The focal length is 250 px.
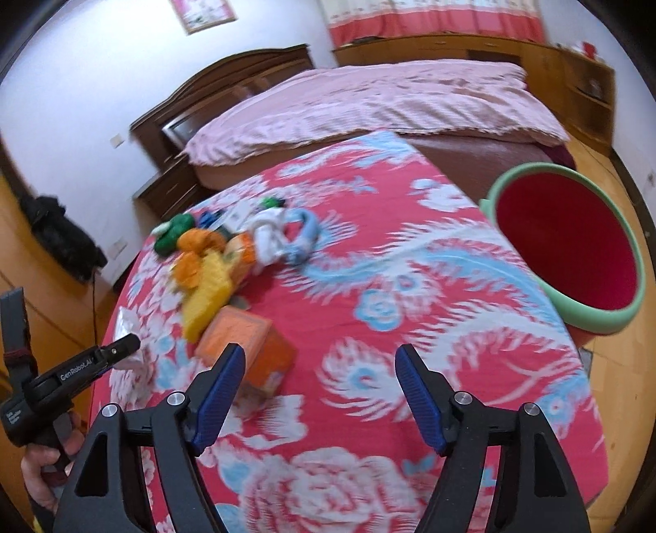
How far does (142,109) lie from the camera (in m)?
1.21

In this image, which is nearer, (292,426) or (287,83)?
(292,426)

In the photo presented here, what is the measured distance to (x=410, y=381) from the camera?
0.09 meters

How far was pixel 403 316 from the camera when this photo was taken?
0.563 feet

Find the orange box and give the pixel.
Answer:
(250,349)

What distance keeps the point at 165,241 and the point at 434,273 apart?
393mm

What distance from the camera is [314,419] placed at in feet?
0.48

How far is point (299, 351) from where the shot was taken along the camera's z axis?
0.602 feet

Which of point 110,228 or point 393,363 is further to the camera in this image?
point 110,228

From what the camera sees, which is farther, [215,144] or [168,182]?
[168,182]

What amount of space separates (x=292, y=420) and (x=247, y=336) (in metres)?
0.06

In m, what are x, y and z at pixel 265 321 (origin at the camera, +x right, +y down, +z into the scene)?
(-0.035, 0.025, 0.155)

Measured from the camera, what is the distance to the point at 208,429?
0.221ft

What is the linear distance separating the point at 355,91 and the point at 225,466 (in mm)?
1378

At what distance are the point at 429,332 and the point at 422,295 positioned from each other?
3.0 cm

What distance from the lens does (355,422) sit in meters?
0.14

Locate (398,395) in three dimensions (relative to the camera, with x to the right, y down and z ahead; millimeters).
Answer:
(46, 70, 139)

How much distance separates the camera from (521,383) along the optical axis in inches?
4.32
